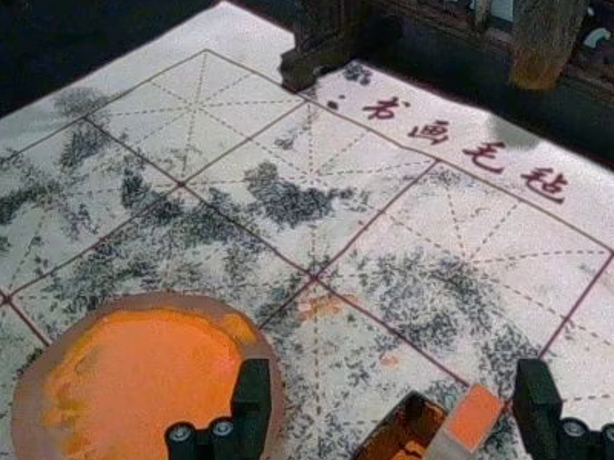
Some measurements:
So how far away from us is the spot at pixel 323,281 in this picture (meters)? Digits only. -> 0.278
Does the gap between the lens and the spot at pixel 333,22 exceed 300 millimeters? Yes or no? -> yes
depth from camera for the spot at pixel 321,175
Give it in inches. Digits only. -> 12.8
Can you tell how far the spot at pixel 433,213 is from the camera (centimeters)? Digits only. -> 29.5
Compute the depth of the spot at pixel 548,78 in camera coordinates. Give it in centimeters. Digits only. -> 26.1
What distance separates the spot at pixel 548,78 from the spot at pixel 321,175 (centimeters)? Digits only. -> 12.6
